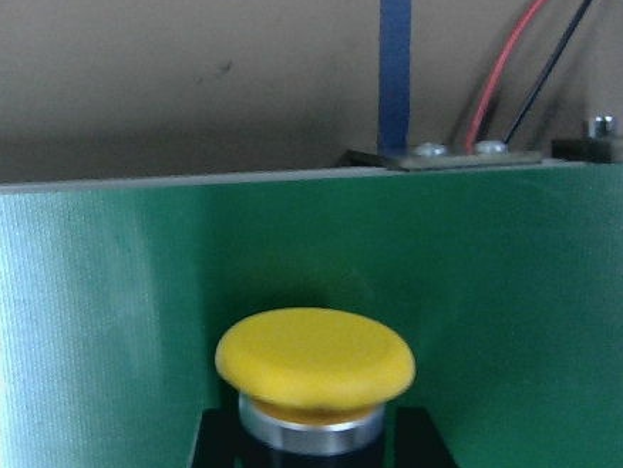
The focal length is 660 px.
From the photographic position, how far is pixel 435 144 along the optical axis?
8.94 inches

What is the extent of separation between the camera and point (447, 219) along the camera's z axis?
0.157 metres

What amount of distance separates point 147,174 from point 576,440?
0.487ft

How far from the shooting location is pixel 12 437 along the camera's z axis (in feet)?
0.516

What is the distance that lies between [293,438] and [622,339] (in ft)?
0.281

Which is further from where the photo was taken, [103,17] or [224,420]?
[103,17]

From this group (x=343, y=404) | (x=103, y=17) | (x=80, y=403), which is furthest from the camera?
(x=103, y=17)

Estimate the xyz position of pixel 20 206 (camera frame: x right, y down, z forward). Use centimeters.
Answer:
(-6.7, -0.6, 14.7)

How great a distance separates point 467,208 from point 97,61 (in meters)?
0.131

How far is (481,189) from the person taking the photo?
15.6cm

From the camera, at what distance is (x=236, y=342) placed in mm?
144

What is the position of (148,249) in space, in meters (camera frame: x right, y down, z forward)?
(-0.038, 0.004, 0.152)

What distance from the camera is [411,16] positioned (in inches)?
8.62

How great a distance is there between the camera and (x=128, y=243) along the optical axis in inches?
5.96

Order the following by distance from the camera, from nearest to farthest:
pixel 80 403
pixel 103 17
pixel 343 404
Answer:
pixel 343 404 < pixel 80 403 < pixel 103 17

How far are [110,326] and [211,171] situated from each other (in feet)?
0.264

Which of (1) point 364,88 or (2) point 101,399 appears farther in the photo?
(1) point 364,88

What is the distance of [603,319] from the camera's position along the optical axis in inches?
6.48

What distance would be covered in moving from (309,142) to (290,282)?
3.08 inches

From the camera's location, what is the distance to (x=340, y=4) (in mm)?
217

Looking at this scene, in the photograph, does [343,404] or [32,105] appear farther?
[32,105]

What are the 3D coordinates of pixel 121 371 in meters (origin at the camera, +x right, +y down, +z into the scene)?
(-0.045, 0.033, 0.157)

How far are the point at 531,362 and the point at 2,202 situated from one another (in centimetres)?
13.1
